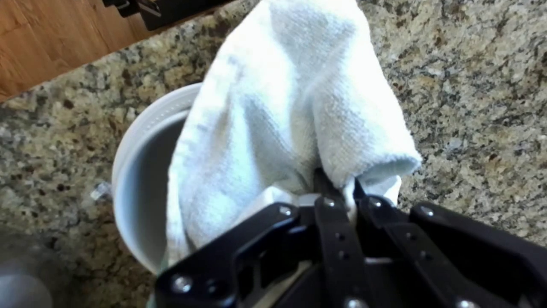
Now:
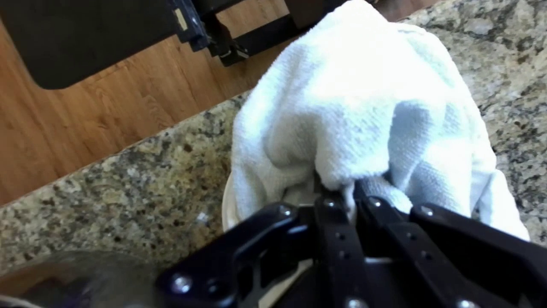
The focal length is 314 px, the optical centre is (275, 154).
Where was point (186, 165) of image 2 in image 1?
[68, 123]
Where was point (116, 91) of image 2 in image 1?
[17, 52]
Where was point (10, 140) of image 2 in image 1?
out of view
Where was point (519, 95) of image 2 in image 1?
[398, 58]
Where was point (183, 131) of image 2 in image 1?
[61, 85]
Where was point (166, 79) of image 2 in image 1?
[80, 42]
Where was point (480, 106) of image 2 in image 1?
hidden
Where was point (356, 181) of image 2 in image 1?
moved
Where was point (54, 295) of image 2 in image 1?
out of view
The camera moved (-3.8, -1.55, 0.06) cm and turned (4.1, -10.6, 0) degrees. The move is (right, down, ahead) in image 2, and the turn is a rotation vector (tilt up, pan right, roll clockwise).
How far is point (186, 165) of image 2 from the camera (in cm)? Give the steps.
Same point in image 1: (68, 123)
Lens distortion: small
With the camera's turn undone = (68, 123) rotated by (-4.1, 10.6, 0) degrees = (144, 147)
Shift in x = 144 − 186 = -42 px
Pixels from centre = 144 − 275 = -131 px
Depth = (focal length × move right − pixels from centre × move ahead) / shift = (314 × (-3.8) − (-131) × 0.06) / (-42) = (-1193.2 − (-7.86)) / (-42) = -1185.34 / (-42) = 28.2 cm
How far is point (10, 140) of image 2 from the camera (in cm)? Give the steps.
Same point in image 1: out of view, so can't triangulate
Depth by eye ≈ 132.4 cm
